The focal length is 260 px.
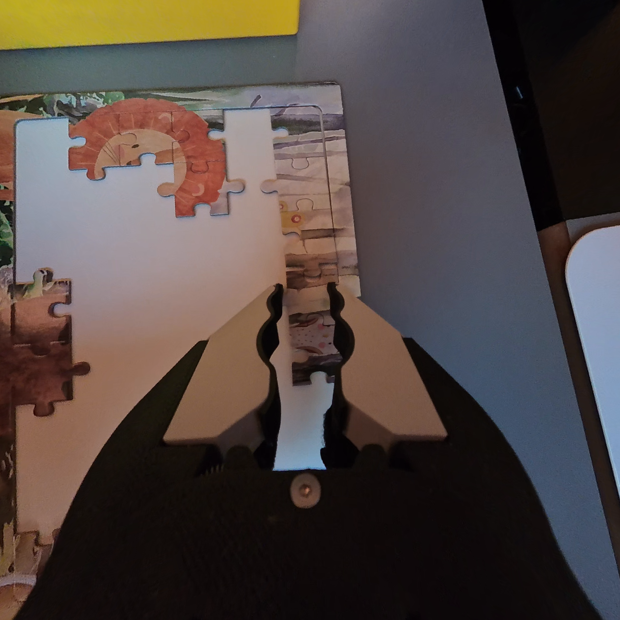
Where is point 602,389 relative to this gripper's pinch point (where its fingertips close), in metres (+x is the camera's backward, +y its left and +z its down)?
(0.000, -0.174, 0.060)

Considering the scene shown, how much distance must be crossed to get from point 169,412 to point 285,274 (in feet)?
0.333

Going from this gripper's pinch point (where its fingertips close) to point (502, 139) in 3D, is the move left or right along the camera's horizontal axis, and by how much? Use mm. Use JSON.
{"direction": "right", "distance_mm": 125}

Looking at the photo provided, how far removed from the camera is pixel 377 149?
16.3 cm

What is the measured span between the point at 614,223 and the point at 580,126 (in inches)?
2.64

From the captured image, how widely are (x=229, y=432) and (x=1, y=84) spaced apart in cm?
25.5

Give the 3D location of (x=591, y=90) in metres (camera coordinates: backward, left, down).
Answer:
(-0.171, -0.185, -0.144)

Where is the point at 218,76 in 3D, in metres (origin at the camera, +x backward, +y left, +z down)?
(-0.163, 0.058, -0.147)

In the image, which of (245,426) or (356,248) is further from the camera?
(356,248)

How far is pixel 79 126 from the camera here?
0.158 meters

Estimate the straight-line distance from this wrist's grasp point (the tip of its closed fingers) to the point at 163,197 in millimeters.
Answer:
102

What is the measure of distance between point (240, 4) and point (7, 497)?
29.6 cm

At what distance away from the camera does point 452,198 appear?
163 millimetres

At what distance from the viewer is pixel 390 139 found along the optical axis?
0.539ft

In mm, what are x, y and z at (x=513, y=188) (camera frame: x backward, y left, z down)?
(-164, -128, -77)

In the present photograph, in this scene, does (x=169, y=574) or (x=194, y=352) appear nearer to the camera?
(x=169, y=574)

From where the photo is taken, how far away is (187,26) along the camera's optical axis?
15.2cm

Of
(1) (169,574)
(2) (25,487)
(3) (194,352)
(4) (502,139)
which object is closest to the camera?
(1) (169,574)

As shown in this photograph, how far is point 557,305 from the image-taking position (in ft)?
0.532

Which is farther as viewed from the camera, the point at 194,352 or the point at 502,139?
the point at 502,139

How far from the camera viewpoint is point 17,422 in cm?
14.4

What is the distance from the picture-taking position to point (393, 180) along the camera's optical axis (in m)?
0.162

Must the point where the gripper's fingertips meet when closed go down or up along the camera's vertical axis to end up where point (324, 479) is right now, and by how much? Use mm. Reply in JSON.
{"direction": "down", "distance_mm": 47}

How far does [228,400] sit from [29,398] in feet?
0.505

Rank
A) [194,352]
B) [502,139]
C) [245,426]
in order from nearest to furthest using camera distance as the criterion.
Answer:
1. [245,426]
2. [194,352]
3. [502,139]

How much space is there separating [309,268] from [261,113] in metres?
0.103

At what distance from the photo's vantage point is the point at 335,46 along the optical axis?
0.549 ft
